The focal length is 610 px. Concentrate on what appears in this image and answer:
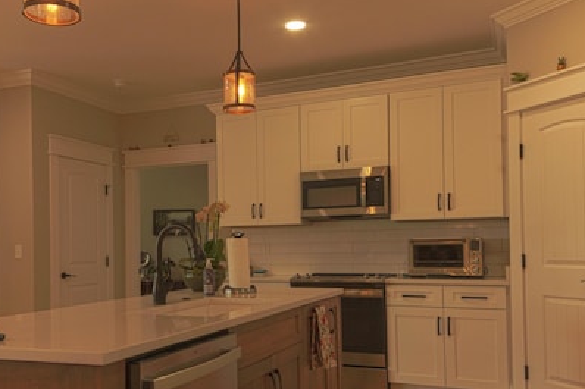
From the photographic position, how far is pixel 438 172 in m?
4.75

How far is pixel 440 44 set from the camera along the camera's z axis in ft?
16.0

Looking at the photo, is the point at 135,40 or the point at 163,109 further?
the point at 163,109

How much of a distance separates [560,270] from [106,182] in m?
4.15

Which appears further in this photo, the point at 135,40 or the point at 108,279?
the point at 108,279

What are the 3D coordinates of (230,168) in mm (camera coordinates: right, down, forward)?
(-548, -228, 5345)

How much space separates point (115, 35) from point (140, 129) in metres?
1.95

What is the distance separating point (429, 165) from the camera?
4775 mm

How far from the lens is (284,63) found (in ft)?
17.0

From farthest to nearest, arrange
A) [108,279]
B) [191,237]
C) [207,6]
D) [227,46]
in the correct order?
[108,279] > [227,46] > [207,6] > [191,237]

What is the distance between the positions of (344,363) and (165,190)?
17.2 feet

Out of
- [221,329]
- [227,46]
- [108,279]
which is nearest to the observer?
[221,329]

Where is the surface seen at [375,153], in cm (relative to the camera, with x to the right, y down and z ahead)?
(64, -32, 492)

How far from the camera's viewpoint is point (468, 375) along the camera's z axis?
441 cm

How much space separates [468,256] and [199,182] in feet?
17.1

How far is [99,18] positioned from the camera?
4.07 m

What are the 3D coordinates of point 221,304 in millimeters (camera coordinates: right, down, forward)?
(-309, 477, 2620)

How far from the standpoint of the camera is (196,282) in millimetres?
3067

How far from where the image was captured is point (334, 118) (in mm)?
5052

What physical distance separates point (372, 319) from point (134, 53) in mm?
2749

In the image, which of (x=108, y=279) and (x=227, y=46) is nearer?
(x=227, y=46)

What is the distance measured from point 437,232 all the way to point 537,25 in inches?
66.4

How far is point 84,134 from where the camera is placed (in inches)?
228
